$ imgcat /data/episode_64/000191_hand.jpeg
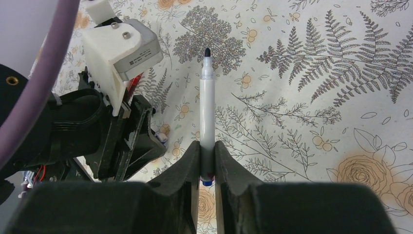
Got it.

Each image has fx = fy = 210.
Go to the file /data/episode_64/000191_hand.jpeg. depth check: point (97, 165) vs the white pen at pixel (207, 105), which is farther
point (97, 165)

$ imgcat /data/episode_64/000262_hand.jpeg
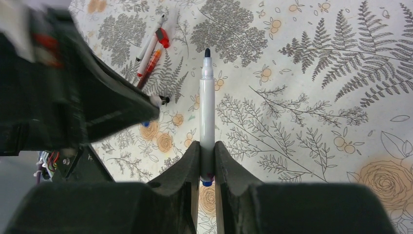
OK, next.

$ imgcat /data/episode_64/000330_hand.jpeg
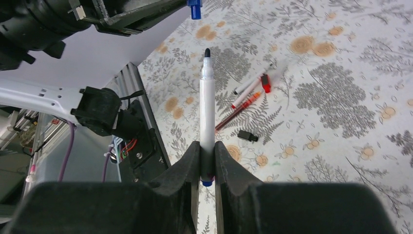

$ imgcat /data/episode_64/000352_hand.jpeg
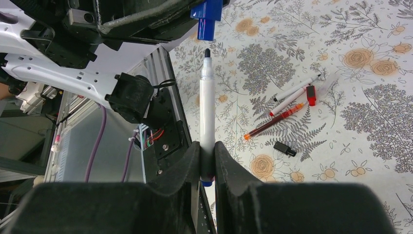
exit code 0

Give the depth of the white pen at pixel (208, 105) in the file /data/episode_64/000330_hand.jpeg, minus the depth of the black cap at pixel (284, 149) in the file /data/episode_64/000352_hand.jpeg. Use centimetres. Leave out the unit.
-20.5

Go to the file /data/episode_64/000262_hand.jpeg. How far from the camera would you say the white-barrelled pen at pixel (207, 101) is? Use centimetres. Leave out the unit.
12.6

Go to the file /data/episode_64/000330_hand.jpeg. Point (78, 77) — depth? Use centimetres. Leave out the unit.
69.1

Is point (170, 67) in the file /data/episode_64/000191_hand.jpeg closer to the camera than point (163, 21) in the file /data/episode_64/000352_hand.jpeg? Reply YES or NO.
NO

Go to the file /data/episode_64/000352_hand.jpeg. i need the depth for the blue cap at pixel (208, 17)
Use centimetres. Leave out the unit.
10.6

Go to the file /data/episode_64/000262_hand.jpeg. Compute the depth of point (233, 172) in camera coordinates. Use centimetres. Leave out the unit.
8.8

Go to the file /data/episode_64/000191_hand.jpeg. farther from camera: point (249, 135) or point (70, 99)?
point (249, 135)

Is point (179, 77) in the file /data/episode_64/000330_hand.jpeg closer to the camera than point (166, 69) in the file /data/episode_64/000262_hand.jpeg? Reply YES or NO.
NO

